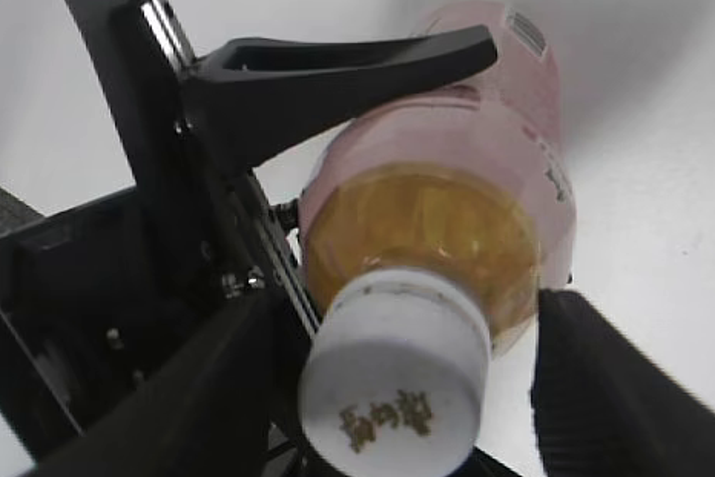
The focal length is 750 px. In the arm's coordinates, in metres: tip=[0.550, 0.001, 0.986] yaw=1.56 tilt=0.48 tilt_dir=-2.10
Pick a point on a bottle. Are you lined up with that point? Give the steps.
Bottle: pixel (445, 195)
Where the gripper would land: (402, 346)
Error right in the picture ≈ -0.001 m
Error up in the picture ≈ 0.021 m
Picture right, in the arm's axes = (cos(yaw), sin(yaw)) = (cos(1.56), sin(1.56)) = (0.011, 1.000)
Picture up, in the arm's axes = (-sin(yaw), cos(yaw)) = (-1.000, 0.011)
Move = error right * picture right + error up * picture up = -0.001 * (0.011, 1.000) + 0.021 * (-1.000, 0.011) = (-0.021, -0.001) m
Goal = tip + move = (0.550, 0.001) + (-0.021, -0.001) = (0.529, 0.000) m
Distance to move = sqrt((-0.021)^2 + (-0.001)^2) = 0.021 m
Lined up (within 0.02 m)? 0.021 >= 0.02, so no
